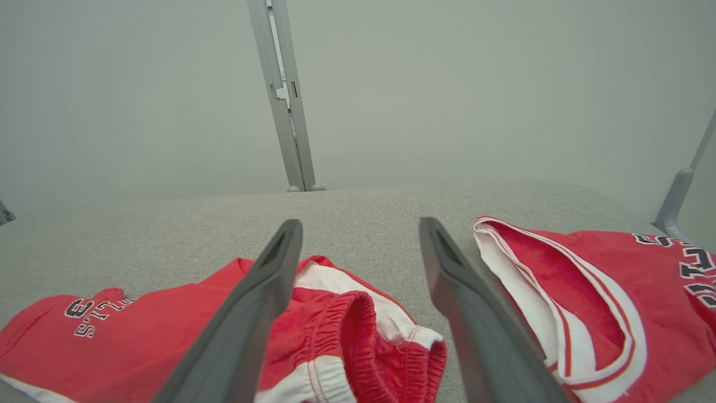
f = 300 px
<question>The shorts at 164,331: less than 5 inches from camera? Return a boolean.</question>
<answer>False</answer>
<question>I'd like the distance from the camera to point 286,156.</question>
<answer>Its depth is about 30.4 inches.</answer>
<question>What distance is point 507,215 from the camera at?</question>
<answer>Roughly 14.6 inches from the viewpoint.</answer>
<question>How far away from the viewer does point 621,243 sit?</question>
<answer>It's roughly 10.3 inches from the lens.</answer>
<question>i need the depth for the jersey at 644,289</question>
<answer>It's roughly 8.5 inches from the lens.</answer>
